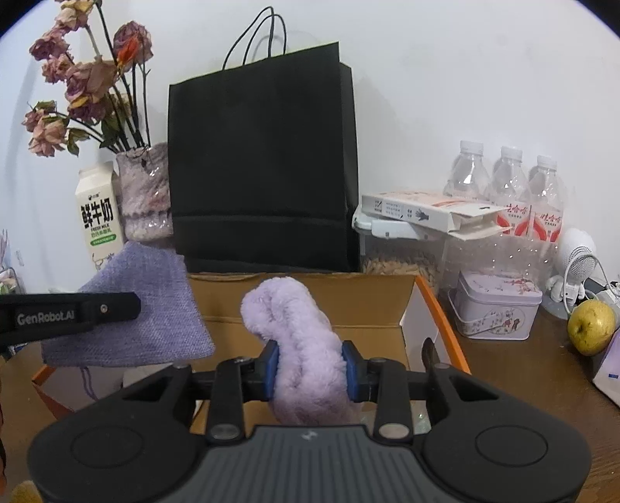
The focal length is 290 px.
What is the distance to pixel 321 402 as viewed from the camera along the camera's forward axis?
10.2 cm

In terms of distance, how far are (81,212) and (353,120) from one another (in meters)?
0.433

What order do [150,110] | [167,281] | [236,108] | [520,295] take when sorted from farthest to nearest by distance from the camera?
[150,110] > [236,108] > [520,295] > [167,281]

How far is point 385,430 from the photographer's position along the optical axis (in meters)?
0.057

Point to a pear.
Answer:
(591,327)

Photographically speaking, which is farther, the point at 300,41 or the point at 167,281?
the point at 300,41

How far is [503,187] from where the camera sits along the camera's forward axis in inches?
12.54

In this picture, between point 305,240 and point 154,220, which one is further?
point 154,220

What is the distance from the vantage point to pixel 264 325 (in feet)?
0.486

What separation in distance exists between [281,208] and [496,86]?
13.92 inches

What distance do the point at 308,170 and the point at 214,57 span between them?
304 millimetres

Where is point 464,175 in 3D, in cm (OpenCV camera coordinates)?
(20.6, -13.9, 32.9)

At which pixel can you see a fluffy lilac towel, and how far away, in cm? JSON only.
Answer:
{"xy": [298, 333], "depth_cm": 12.5}

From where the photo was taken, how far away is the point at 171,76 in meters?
0.383

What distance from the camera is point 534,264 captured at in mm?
316

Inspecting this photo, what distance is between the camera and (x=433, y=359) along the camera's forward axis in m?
0.217

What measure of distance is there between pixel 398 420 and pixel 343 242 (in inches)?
10.55

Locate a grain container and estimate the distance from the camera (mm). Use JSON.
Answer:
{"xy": [399, 255], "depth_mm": 323}

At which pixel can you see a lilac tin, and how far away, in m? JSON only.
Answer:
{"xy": [496, 306], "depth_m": 0.273}

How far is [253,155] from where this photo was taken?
310mm

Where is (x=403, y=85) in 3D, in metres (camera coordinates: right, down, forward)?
(0.127, -0.267, 0.316)
